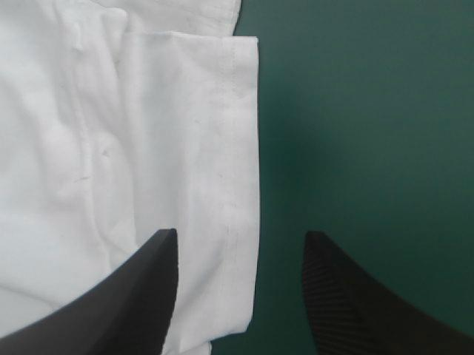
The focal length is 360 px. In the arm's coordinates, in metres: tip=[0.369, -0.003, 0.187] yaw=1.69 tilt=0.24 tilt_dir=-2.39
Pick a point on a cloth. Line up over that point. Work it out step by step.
Cloth: at (129, 116)
Going straight down, the gripper lands at: (263, 183)
Error right in the image: about -0.086 m
Error up in the image: about 0.039 m
Image right, in the arm's axes = (cos(yaw), sin(yaw)) = (cos(1.69), sin(1.69)) = (-0.119, 0.993)
Image up, in the arm's axes = (-sin(yaw), cos(yaw)) = (-0.993, -0.119)
Move = error right * image right + error up * image up = -0.086 * (-0.119, 0.993) + 0.039 * (-0.993, -0.119) = (-0.028, -0.090) m
Target = tip + move = (0.369, -0.003) + (-0.028, -0.090) = (0.341, -0.093) m
Distance to move = sqrt((-0.028)^2 + (-0.090)^2) = 0.094 m
Lined up before the move (within 0.02 m)? 0.094 >= 0.02, so no
